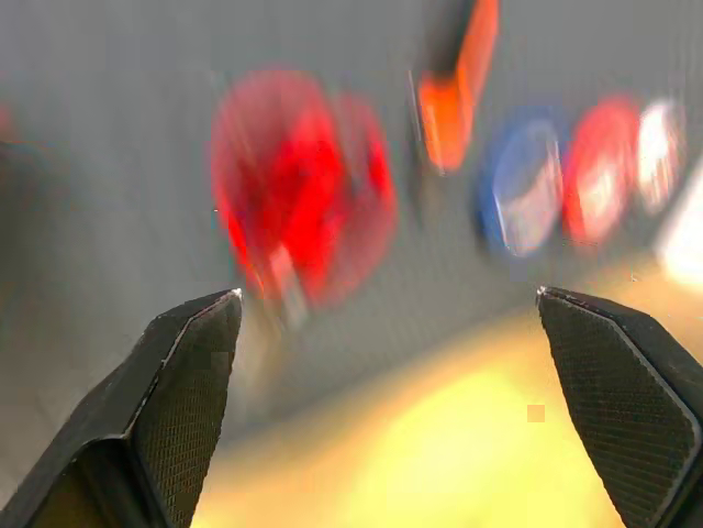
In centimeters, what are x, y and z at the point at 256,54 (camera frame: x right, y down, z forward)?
(-4.7, -10.5, 21.5)

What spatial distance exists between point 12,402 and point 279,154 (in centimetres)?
20.5

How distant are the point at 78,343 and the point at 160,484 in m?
0.218

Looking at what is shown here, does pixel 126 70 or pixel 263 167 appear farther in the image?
pixel 263 167

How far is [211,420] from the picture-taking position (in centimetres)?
8.3

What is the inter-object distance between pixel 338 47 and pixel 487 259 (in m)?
0.259

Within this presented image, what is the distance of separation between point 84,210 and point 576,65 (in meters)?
0.375

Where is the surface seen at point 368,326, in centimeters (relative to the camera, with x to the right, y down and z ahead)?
(1.6, 5.5, 37.9)

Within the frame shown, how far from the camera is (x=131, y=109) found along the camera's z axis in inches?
7.78

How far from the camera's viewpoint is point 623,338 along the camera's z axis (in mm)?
73

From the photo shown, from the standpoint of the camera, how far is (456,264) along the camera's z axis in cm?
40.1

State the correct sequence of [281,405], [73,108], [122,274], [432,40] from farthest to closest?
[281,405] > [432,40] > [122,274] > [73,108]

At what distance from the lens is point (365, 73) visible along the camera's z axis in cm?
25.2

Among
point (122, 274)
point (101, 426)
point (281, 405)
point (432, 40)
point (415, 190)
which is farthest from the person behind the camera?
point (281, 405)

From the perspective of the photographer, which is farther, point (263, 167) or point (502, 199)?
point (502, 199)

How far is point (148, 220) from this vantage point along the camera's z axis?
22.7cm

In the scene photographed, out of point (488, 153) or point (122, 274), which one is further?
point (488, 153)

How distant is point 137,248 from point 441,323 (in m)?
0.303

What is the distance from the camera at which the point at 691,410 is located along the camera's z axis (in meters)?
0.058

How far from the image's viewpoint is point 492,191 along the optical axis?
37.2 centimetres

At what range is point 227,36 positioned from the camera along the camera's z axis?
8.03 inches

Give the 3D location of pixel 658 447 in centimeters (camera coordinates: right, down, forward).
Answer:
(4.7, 2.8, 6.4)
